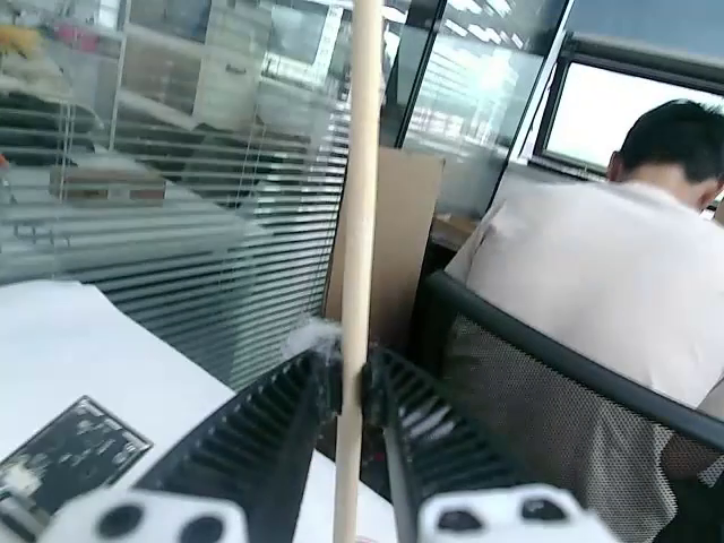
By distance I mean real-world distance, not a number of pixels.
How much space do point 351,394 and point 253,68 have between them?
0.944 m

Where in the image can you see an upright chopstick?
[362,170]

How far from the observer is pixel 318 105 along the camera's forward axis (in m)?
1.127

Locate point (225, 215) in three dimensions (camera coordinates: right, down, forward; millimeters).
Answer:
(-260, -97, 1030)

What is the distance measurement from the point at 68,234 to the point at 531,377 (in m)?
0.715

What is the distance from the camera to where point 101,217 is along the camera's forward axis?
0.825 m

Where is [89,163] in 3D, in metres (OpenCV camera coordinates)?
(-0.403, -0.152, 0.784)

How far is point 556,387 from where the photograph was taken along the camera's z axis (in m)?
0.685

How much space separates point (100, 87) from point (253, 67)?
0.974 ft

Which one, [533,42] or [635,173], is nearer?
[635,173]

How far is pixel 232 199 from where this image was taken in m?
1.031

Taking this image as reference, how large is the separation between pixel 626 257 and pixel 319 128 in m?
0.691

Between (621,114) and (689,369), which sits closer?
(689,369)

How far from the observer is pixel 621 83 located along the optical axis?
7.689 ft

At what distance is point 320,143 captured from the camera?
1.173 meters

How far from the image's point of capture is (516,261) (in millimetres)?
823

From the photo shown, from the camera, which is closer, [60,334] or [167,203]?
[60,334]

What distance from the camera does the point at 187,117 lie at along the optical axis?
893 millimetres
